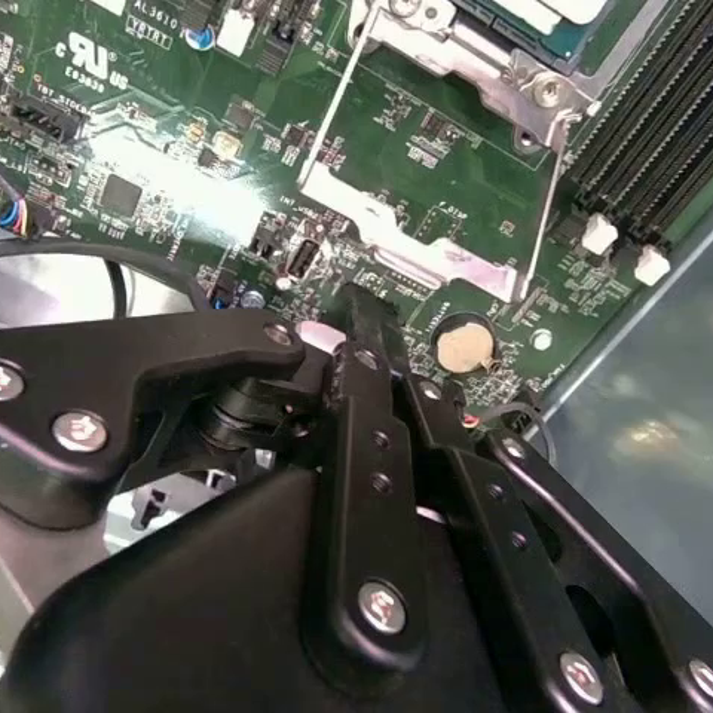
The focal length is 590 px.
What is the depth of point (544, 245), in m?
0.191
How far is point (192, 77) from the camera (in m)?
0.167
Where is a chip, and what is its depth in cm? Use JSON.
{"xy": [119, 196], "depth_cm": 18.5}
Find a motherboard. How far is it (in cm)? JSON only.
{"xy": [155, 125], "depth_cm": 17.4}
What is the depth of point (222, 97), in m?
0.169
